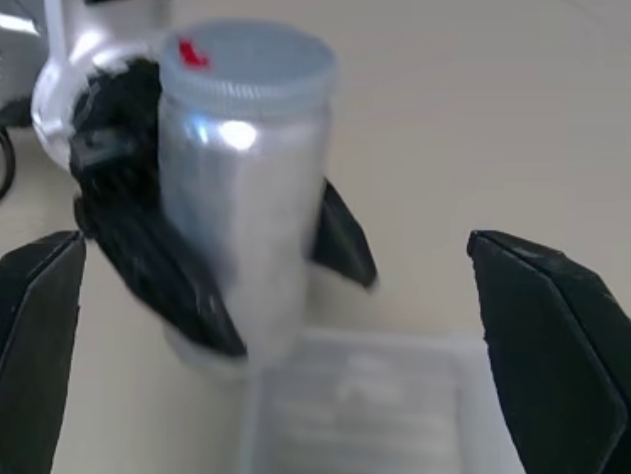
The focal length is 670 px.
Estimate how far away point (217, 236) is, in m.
0.204
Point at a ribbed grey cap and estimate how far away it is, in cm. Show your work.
Location: (235, 68)
Edge pixels: (159, 68), (335, 68)
Size in the image = 335 − 159 = 176 px
True size ≈ 4.9 cm
Depth = focal length × true size ÷ size in the image = 670 × 4.9 ÷ 176 = 18.7 cm
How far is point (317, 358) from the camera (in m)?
0.328
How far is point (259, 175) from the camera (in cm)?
19.0
